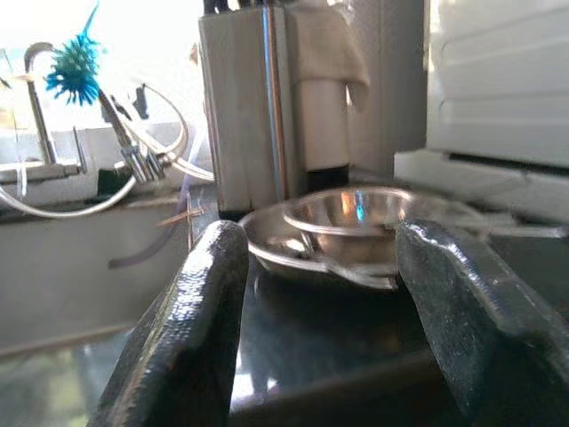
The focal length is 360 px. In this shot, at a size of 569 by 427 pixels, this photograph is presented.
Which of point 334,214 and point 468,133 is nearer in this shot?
point 334,214

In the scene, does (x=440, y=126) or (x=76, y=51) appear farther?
(x=440, y=126)

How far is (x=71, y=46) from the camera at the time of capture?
43.8 cm

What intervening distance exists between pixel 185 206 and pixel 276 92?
28.1cm

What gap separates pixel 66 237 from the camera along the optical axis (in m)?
0.586

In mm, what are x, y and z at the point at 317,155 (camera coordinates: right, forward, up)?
(55, 566, 81)

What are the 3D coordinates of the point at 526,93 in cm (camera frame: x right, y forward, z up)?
(29.2, 42.3, 13.4)

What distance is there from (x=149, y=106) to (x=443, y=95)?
50.5cm

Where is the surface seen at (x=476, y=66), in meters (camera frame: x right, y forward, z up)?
(0.267, 0.488, 0.193)

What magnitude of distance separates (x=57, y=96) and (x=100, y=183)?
0.744ft

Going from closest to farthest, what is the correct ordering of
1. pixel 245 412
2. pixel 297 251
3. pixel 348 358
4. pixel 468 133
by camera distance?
pixel 245 412, pixel 348 358, pixel 297 251, pixel 468 133

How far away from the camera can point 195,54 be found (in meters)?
0.522

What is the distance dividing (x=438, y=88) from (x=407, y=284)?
0.555 metres

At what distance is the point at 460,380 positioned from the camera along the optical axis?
0.226ft

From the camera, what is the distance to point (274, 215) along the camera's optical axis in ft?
1.154

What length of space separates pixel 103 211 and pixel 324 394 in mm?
532

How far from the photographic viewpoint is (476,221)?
0.267m

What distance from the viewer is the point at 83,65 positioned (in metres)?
0.434

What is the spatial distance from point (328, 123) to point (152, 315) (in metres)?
0.531

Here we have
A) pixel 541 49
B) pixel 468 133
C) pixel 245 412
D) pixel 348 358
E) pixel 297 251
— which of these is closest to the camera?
pixel 245 412

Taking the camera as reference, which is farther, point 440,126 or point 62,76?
point 440,126

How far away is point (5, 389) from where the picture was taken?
51.3 cm

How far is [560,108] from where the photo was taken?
15.29 inches
